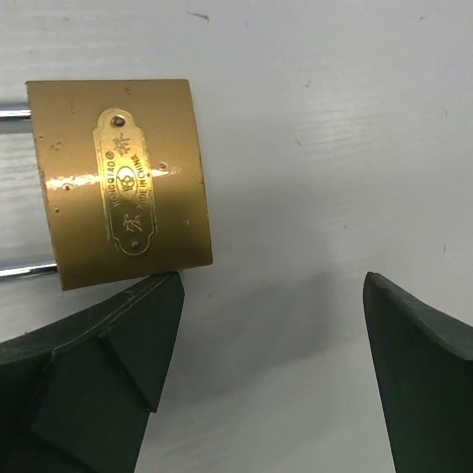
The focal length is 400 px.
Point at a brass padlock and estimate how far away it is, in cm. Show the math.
Position in the image: (119, 159)
Edges: (81, 80), (83, 286)
Span in the image = √((83 - 81)² + (286 - 80)²) = 206 px
Real span ≈ 6.4 cm
Depth = focal length · real span / span in the image = 400 · 6.4 / 206 = 12.4 cm
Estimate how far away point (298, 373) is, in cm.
17.7
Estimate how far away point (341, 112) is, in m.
0.176
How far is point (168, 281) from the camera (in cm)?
13.7
